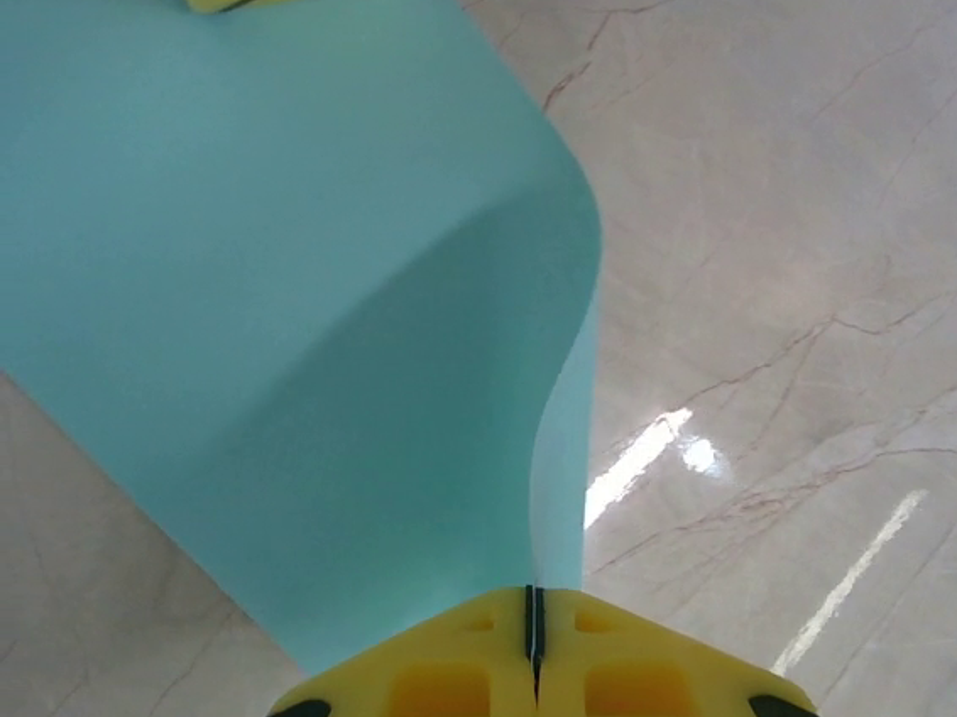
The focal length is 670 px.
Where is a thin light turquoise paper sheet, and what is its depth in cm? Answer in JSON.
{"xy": [298, 230], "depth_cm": 11.5}
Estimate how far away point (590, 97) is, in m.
0.136
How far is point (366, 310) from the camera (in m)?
0.120
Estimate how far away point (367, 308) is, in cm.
12.0
